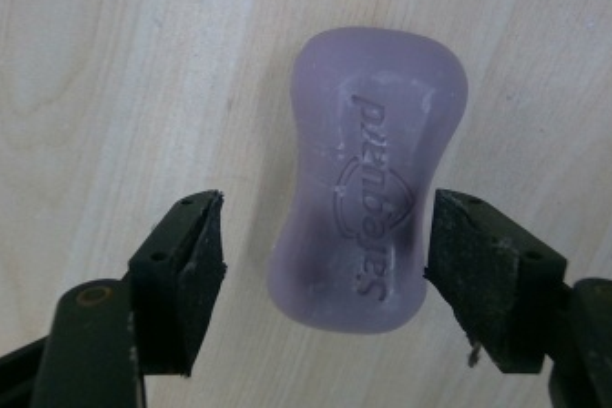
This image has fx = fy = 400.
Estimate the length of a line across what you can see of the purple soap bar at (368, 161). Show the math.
True size ≈ 8.7 cm
Edge pixels: (344, 329), (387, 30)
Size in the image = √((387 - 344)² + (329 - 30)²) = 302 px
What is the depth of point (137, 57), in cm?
13.3
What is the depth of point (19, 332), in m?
0.154
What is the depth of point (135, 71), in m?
0.134
